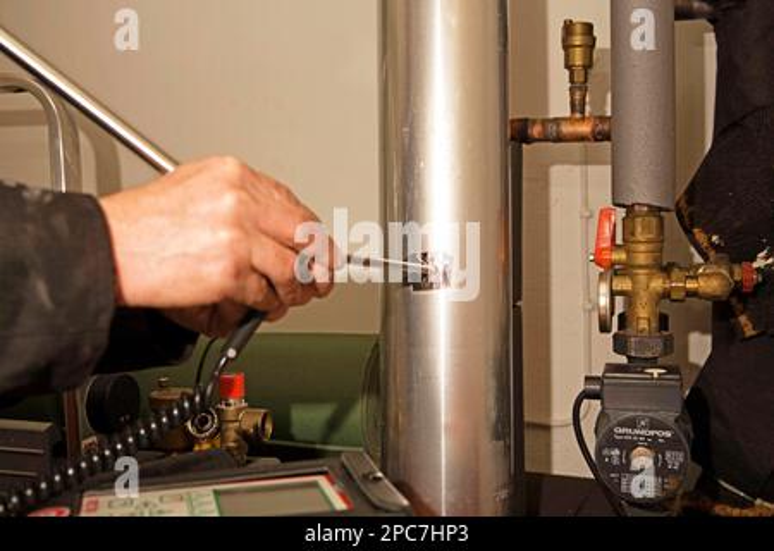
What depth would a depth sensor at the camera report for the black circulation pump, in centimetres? 130
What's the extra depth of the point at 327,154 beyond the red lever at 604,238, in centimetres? 41
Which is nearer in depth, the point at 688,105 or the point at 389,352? point at 389,352
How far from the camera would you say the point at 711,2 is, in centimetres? 145
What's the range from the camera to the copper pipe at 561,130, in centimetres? 149
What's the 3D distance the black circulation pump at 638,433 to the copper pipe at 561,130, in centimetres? 37
